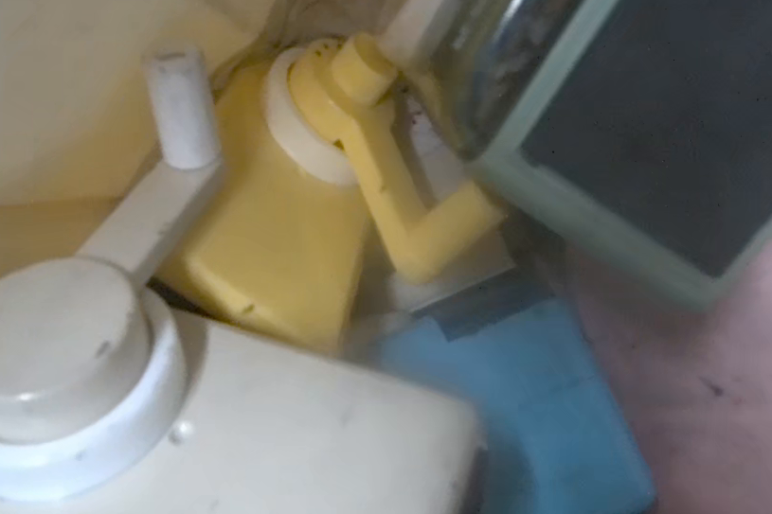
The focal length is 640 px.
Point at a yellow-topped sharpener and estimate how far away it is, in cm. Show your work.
Location: (320, 186)
Edges: (221, 96), (358, 282)
Size in the image = √((358 − 221)² + (282 − 96)²) = 231 px
Actual size ≈ 4.8 cm
Depth = focal length × actual size / size in the image = 640 × 4.8 / 231 = 13.3 cm
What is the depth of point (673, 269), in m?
0.098
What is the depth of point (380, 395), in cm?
9.4
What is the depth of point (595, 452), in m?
0.143
